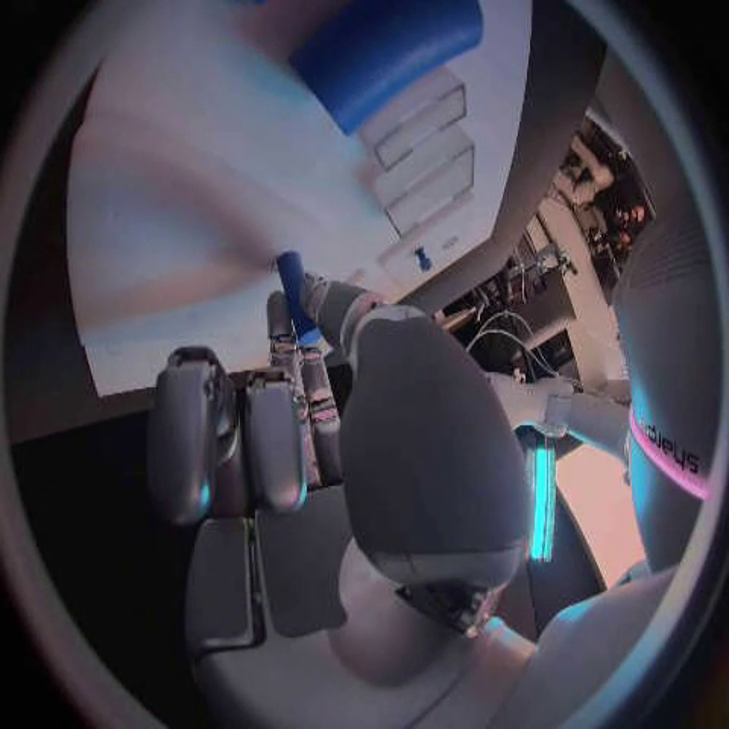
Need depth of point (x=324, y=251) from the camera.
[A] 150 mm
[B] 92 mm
[A]
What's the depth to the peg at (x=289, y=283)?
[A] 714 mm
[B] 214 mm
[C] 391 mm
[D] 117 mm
[D]
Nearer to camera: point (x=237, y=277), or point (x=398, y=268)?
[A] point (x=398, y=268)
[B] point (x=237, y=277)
[B]
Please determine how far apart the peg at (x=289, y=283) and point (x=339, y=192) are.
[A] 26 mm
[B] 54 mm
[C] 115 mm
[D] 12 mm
[B]
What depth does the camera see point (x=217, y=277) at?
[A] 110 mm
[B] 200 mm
[A]
